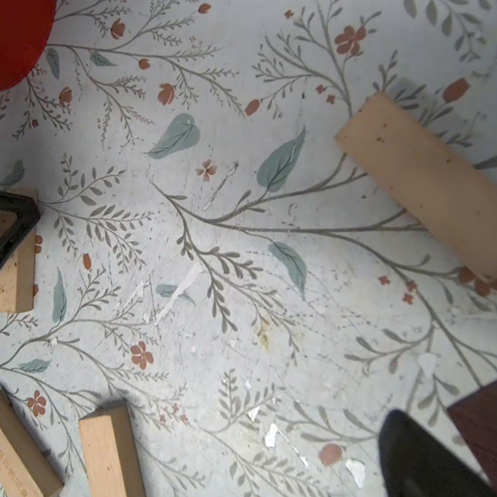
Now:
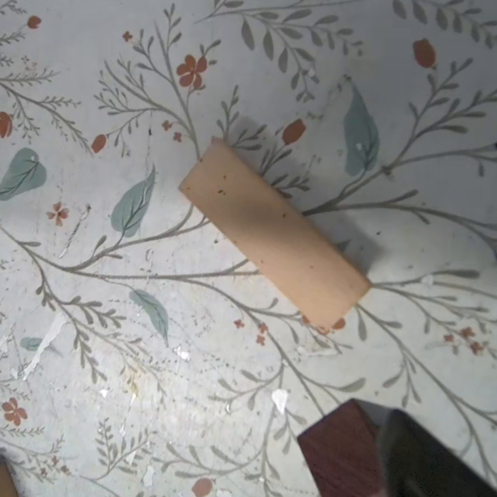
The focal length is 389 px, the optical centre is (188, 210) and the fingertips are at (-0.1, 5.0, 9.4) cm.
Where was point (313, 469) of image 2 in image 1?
[469, 440]
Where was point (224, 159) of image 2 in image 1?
[385, 109]
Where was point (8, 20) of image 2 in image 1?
[182, 8]
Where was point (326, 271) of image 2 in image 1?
[496, 219]
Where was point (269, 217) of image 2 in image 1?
[432, 164]
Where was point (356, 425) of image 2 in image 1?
out of view
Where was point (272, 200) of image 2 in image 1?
[435, 147]
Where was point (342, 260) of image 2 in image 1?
out of view
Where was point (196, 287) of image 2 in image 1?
[339, 242]
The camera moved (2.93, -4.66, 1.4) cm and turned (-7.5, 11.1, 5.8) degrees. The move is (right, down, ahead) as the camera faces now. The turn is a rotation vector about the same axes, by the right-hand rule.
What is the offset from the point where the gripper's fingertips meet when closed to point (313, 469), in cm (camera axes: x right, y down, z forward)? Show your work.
Same point in image 1: (469, 440)
Lens distortion: small
With the camera's turn undone = (469, 440) rotated by (7.5, -11.1, -5.8) degrees = (371, 335)
Shift in y = 335 - 469 = -134 px
Pixels from centre = 335 - 210 = 125 px
Depth = (focal length * move down - pixels from centre * move ahead) / shift = (389 * (-4.66) - 125 * 1.4) / (-134) = (-1812.74 - 175) / (-134) = -1987.74 / (-134) = 14.8 cm
Right of the camera ~ 4.8 cm
Down from the camera ~ 9.3 cm
Offset = (right, down, depth) - fingertips = (4.8, 9.3, 14.8) - (-0.1, 5.0, 9.4) = (4.9, 4.3, 5.4) cm
Would the fingertips close on that exact spot? no
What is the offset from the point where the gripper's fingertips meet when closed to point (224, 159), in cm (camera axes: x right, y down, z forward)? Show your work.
Same point in image 1: (385, 109)
Lens distortion: small
With the camera's turn undone = (385, 109) rotated by (7.5, -11.1, -5.8) degrees = (291, 47)
Shift in y = 47 - 159 = -112 px
Pixels from centre = 47 - 210 = -163 px
Depth = (focal length * move down - pixels from centre * move ahead) / shift = (389 * (-4.66) - (-163) * 1.4) / (-112) = (-1812.74 - (-228.2)) / (-112) = -1584.54 / (-112) = 14.1 cm
Right of the camera = (x - centre x) * depth / focal length = (224 - 188) * 14.1 / 389 = 1.3 cm
Down from the camera = (y - centre y) * depth / focal length = (159 - 210) * 14.1 / 389 = -1.8 cm
Offset = (right, down, depth) - fingertips = (1.3, -1.8, 14.1) - (-0.1, 5.0, 9.4) = (1.4, -6.8, 4.7) cm
Would the fingertips close on that exact spot? no
